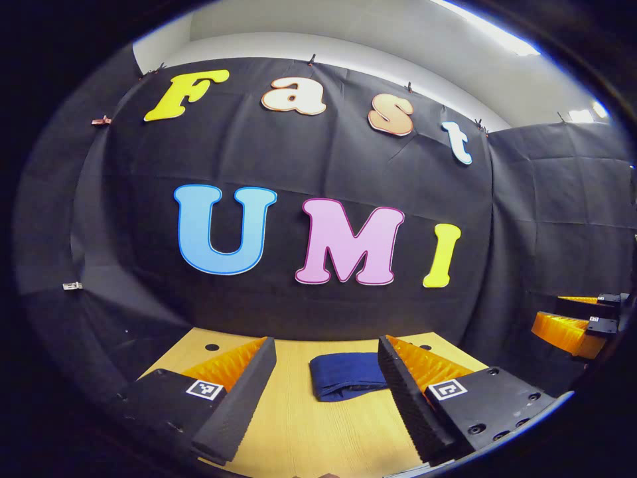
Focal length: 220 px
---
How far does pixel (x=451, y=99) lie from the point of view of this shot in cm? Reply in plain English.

Depth: 68.2cm.

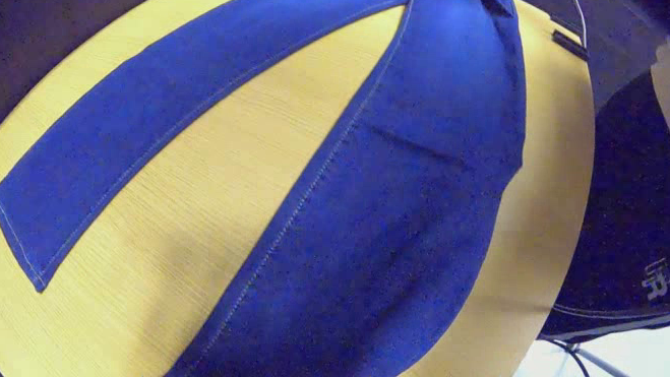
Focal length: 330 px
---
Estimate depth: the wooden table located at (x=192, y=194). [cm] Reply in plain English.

24.9cm from the camera.

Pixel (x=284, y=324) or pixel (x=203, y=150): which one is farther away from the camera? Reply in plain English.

Pixel (x=203, y=150) is the more distant one.

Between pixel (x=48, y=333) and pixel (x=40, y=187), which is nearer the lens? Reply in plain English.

Pretty sure it's pixel (x=48, y=333).

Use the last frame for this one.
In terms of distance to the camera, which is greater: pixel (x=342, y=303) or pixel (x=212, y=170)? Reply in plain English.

Pixel (x=212, y=170) is more distant.

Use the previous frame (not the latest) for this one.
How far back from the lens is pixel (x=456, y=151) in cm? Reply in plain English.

Its depth is about 67.0cm.

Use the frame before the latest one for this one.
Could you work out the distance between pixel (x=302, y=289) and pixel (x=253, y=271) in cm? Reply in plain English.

Around 16.4cm, point to point.

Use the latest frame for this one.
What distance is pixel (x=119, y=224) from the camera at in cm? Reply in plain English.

Close to 23.3cm.

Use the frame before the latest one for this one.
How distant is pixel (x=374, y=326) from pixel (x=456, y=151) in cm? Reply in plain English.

Best guess: 85.6cm.

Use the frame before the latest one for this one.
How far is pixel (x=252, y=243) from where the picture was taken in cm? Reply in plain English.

The depth is 58.3cm.

